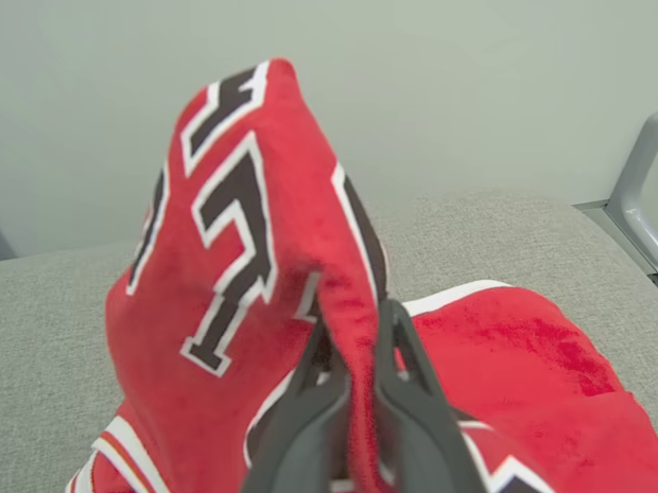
- Which one is more distant from the lens: the spot at (550, 437) or the spot at (382, 130)?
= spot at (382, 130)
- Compute the depth of the spot at (26, 155) in camera coordinates. Report lengths in centimetres. Leave out the unit.
= 61.5
- For the spot at (633, 354) and the spot at (9, 76), which is farther from the camera?
= spot at (9, 76)
- From where this photo was taken, how far away is the spot at (145, 153) (centimetres)? Leave out the unit.
= 64.4
- Distance from the spot at (497, 385) to the spot at (9, 76) (centimetres)? Leave out the unit.
= 56.8
- What's the depth to the spot at (497, 385) (centimetres)? Leave out the unit.
= 25.8
